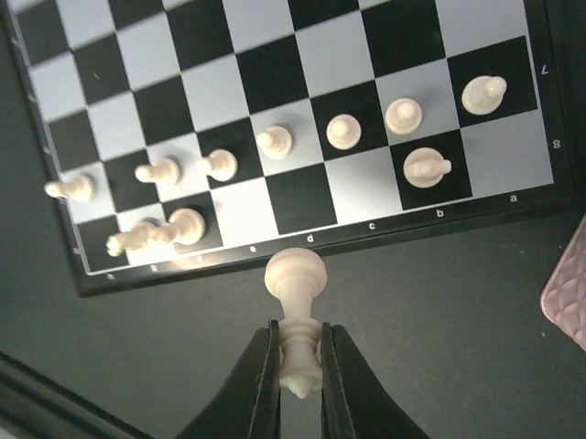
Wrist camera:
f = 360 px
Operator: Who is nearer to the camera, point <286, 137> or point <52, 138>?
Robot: point <286, 137>
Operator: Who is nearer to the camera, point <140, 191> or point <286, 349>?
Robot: point <286, 349>
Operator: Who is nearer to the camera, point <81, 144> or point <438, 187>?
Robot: point <438, 187>
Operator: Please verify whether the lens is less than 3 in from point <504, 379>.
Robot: no
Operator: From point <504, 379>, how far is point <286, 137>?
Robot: 6.7 in
